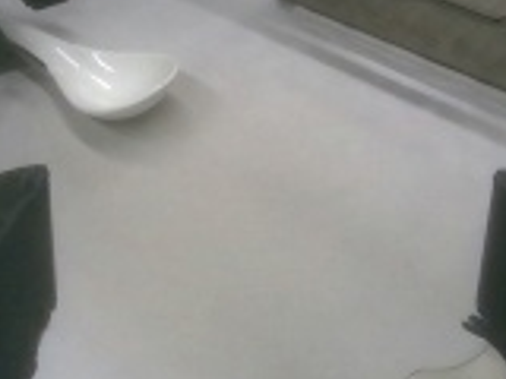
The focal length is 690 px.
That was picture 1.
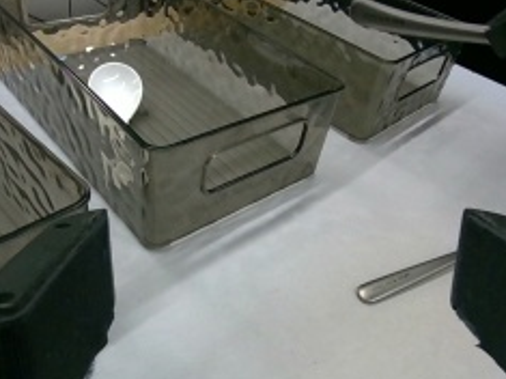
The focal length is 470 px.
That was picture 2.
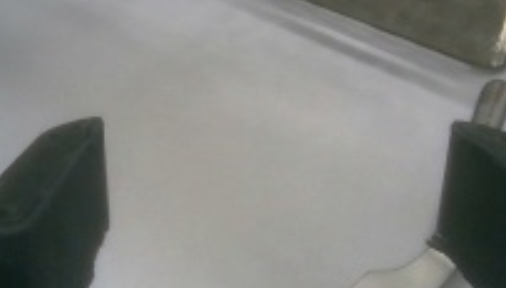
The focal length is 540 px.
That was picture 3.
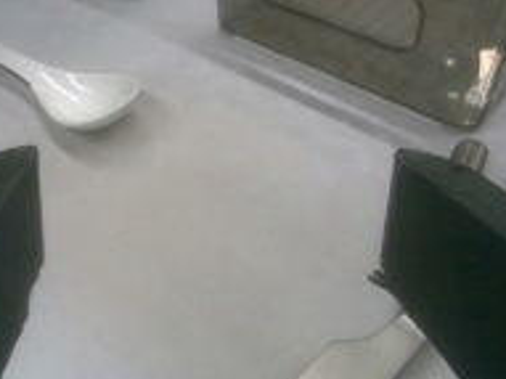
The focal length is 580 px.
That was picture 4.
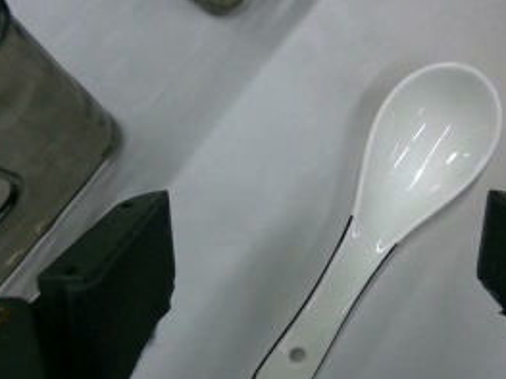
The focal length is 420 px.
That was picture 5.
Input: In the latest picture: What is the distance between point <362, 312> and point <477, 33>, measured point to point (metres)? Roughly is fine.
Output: 0.13 meters.
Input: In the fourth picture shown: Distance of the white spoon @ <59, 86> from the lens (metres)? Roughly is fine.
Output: 0.29 meters.
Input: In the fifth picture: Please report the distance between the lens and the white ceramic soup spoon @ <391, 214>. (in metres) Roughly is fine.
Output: 0.15 meters.
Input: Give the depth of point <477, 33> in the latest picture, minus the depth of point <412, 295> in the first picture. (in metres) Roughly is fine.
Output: -0.05 meters.
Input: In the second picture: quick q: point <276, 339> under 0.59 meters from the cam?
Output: Yes.
